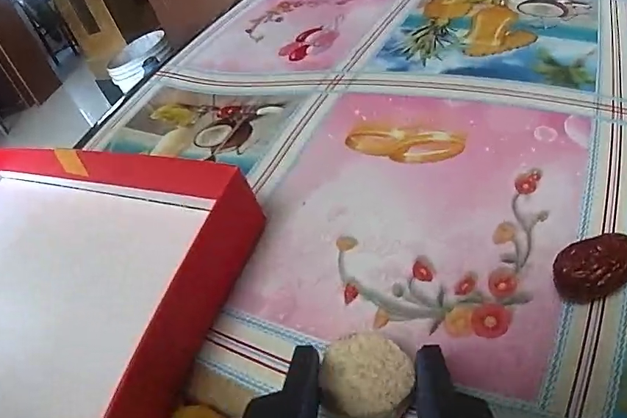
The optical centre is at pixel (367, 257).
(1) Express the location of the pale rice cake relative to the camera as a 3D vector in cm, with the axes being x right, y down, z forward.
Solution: 0.1, 3.4, 11.7
